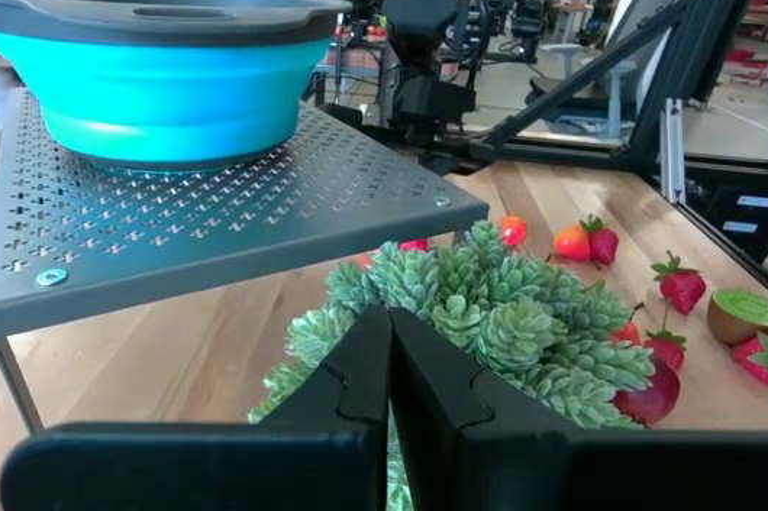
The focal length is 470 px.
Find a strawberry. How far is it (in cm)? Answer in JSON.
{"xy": [683, 287], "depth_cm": 40.9}
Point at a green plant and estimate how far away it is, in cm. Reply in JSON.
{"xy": [532, 345], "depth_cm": 14.3}
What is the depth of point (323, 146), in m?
0.31
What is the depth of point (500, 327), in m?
0.15
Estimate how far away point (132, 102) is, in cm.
20.9
